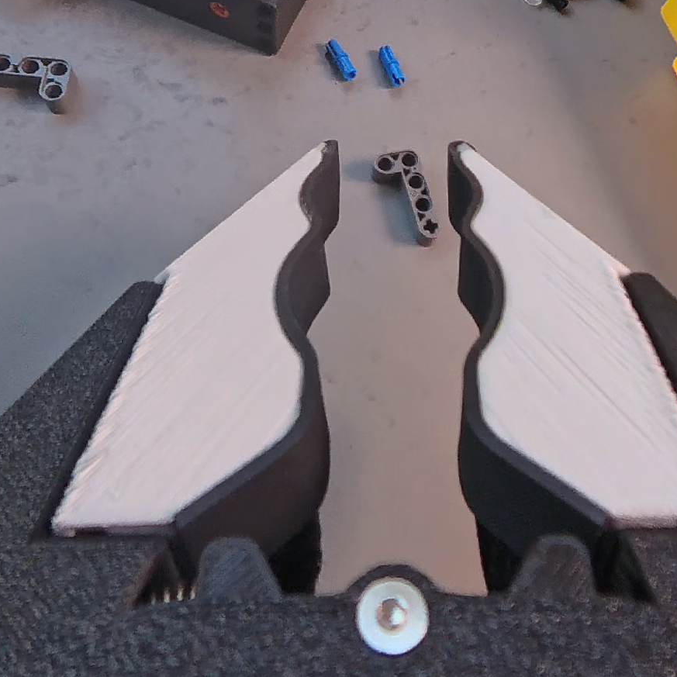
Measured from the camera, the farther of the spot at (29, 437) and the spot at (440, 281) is the spot at (440, 281).
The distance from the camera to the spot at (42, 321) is 18.1 cm.
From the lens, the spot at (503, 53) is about 21.5 cm away.
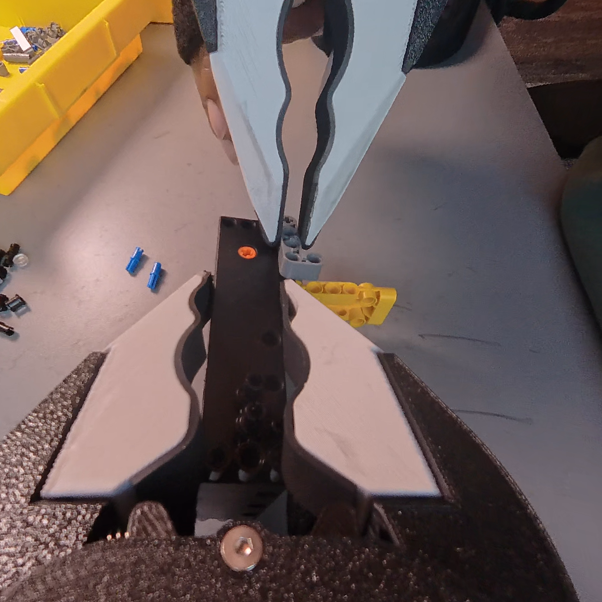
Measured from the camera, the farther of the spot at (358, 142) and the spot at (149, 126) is the spot at (149, 126).
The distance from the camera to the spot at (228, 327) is 11.7 cm.
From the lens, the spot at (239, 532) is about 5.1 cm away.
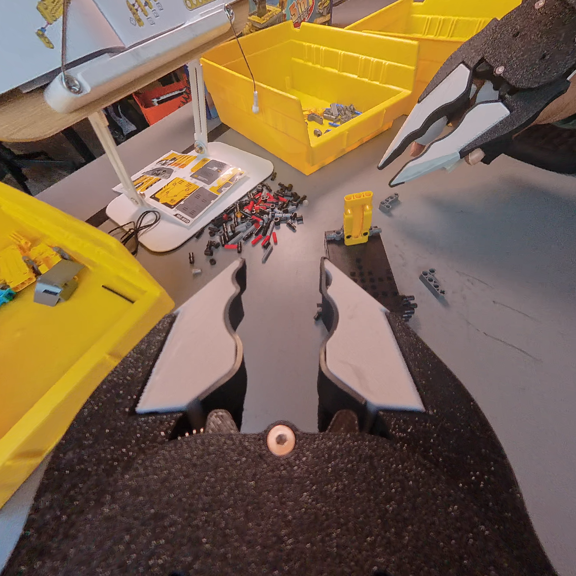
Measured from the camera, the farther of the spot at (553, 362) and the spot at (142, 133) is the spot at (142, 133).
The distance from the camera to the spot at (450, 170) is 27.0 cm.
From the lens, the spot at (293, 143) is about 33.1 cm away.
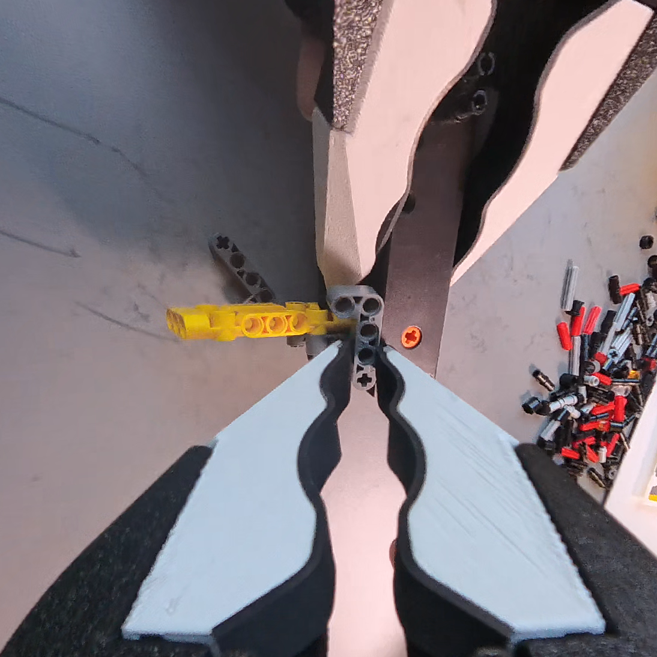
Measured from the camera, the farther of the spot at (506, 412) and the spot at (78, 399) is the spot at (506, 412).
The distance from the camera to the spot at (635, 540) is 6.8 cm.
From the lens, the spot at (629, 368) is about 27.9 cm away.
